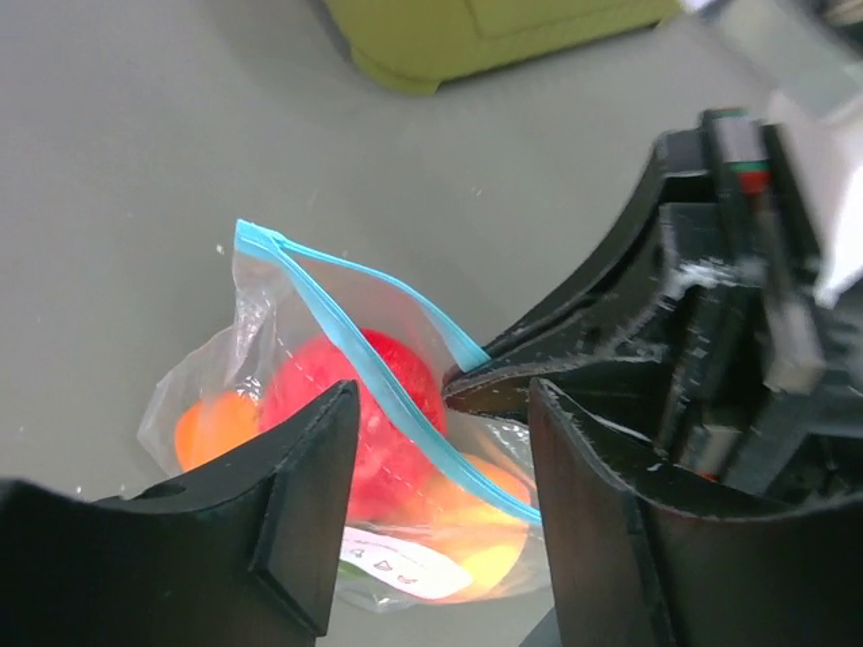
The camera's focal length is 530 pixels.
Is the red fruit less than 54 mm from the gripper's fingertips? Write 1 for yes and 0 for no. 0
